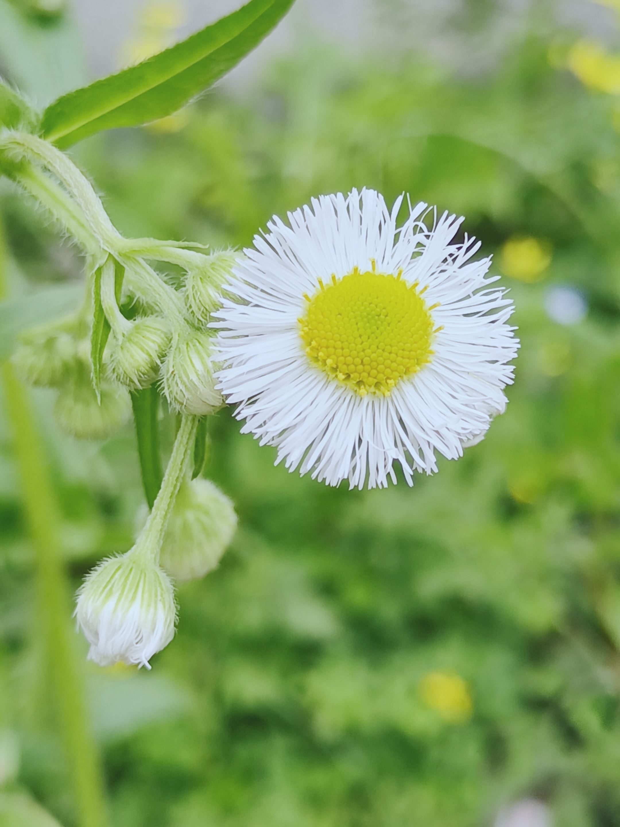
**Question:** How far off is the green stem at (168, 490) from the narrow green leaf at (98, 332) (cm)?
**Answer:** 1.3cm

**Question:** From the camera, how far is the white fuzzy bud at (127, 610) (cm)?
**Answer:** 9.0cm

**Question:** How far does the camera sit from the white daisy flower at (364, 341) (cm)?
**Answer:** 8.9cm

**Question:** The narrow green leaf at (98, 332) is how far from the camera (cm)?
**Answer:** 8.8cm

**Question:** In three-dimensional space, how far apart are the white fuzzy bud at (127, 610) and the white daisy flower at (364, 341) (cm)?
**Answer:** 2.7cm

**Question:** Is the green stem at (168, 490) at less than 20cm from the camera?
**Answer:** yep

